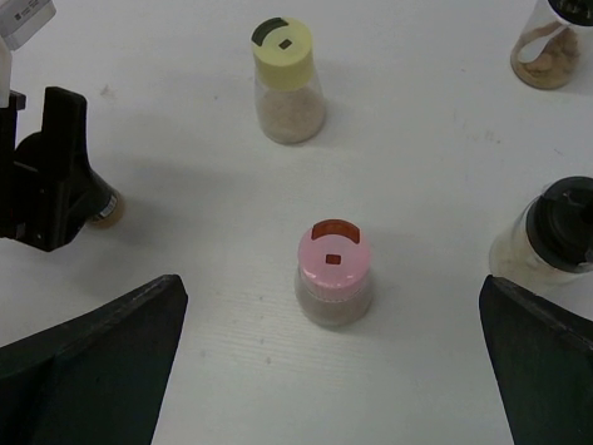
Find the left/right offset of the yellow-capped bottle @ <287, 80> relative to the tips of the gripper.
3.3 cm to the left.

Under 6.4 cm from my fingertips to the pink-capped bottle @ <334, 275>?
No.

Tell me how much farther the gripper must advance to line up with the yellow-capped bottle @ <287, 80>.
About 24.4 cm.

